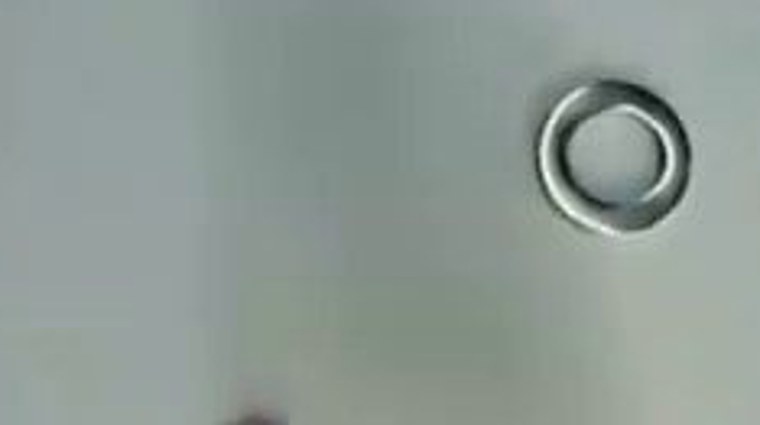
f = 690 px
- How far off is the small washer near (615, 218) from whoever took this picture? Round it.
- ~0.14 m
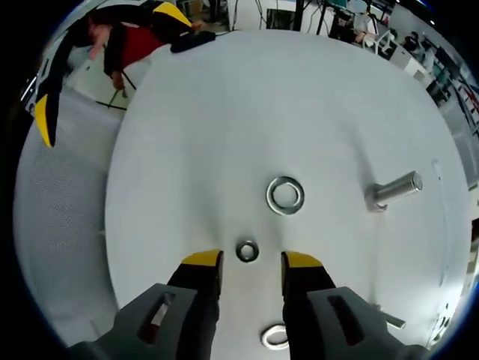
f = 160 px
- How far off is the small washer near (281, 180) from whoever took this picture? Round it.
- ~0.14 m
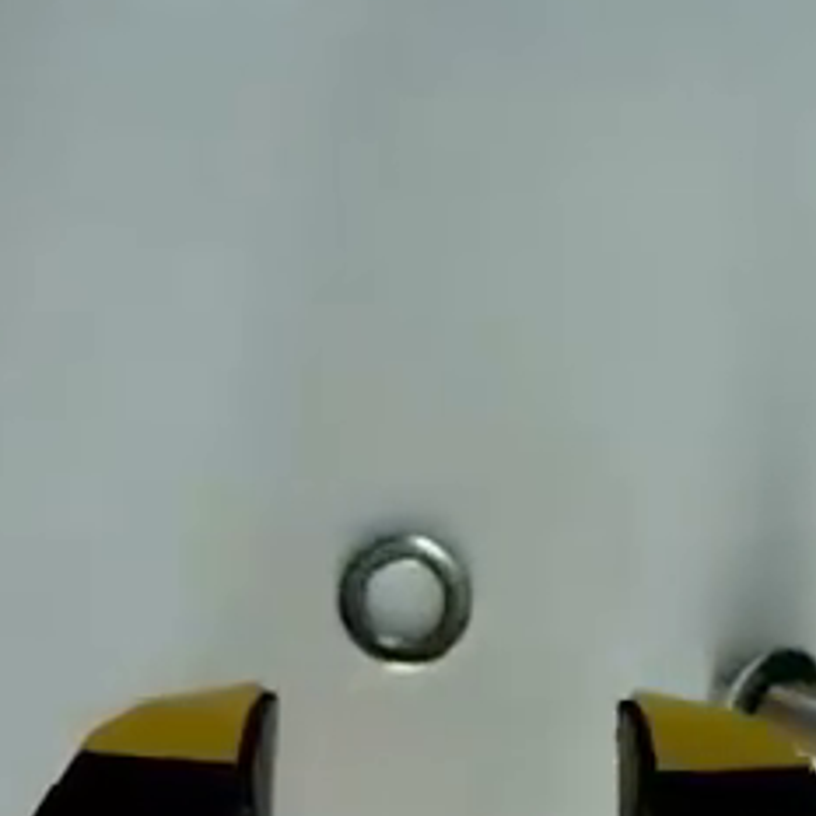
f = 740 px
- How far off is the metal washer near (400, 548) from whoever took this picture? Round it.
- ~0.19 m
